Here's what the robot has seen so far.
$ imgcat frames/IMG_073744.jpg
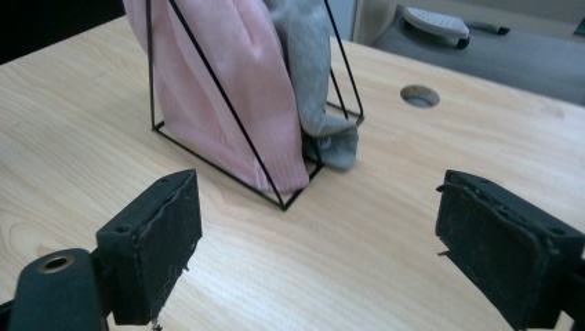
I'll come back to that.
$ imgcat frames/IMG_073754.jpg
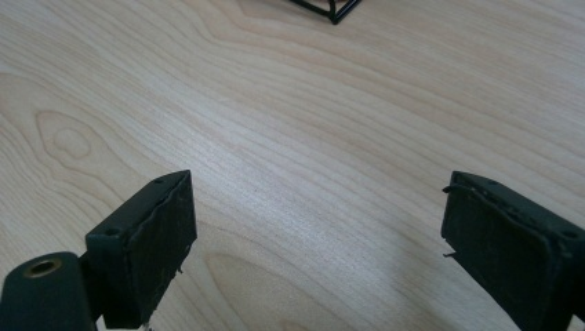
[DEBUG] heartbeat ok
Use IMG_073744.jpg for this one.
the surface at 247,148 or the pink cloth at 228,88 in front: the pink cloth at 228,88
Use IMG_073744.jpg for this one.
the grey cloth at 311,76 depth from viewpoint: 0.22 metres
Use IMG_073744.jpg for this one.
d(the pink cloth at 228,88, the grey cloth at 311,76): 0.06 metres
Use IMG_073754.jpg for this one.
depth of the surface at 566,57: 0.15 metres
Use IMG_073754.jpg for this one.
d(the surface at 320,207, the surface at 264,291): 0.04 metres
